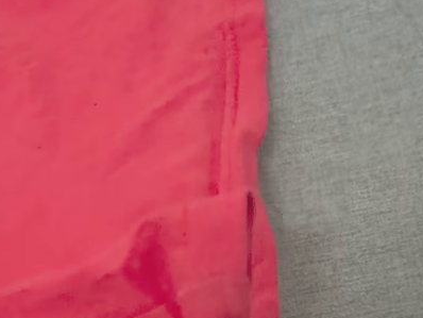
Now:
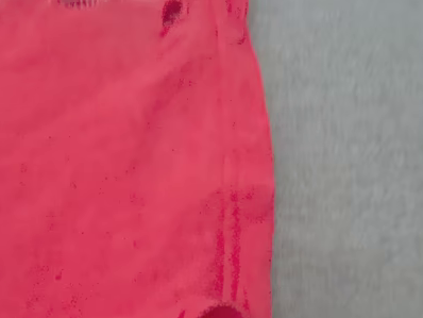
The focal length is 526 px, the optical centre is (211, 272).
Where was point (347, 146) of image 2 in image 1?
[369, 62]
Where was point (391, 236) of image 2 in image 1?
out of view
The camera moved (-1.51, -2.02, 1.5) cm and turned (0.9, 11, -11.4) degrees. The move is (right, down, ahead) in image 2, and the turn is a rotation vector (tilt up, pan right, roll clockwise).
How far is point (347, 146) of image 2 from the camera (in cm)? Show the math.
In image 1: (369, 62)
Lens distortion: small
Without the rotation = (369, 62) rotated by (-0.9, -11, 11.4) degrees = (299, 104)
Disparity in x = 299 - 347 = -48 px
Pixels from centre = 299 - 211 = 88 px
Depth = (focal length * move right - pixels from centre * move ahead) / disparity = (526 * (-1.51) - 88 * 1.5) / (-48) = (-794.26 - 132) / (-48) = -926.26 / (-48) = 19.3 cm
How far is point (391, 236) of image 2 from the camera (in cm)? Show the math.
In image 1: out of view, so can't triangulate
Estimated depth ≈ 18.0 cm
